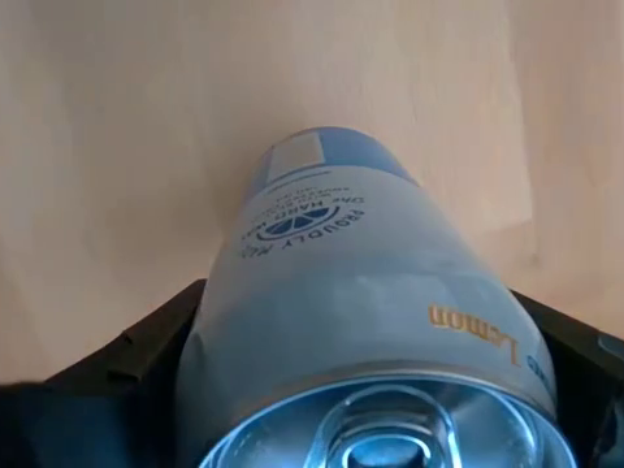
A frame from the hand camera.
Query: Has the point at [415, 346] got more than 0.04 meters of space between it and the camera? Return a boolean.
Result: True
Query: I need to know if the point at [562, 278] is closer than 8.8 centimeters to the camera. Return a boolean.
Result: False
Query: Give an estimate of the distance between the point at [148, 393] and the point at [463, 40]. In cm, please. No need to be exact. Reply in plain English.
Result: The actual distance between the point at [148, 393] and the point at [463, 40] is close to 18 centimeters.
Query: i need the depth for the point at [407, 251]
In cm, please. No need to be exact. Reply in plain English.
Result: The camera is separated from the point at [407, 251] by 7 centimeters.
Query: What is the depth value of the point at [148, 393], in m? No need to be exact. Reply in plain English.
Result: Looking through the camera, the point at [148, 393] is about 0.07 meters away.
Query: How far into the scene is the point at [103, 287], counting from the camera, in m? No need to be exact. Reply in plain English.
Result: The range from the camera to the point at [103, 287] is 0.19 meters.
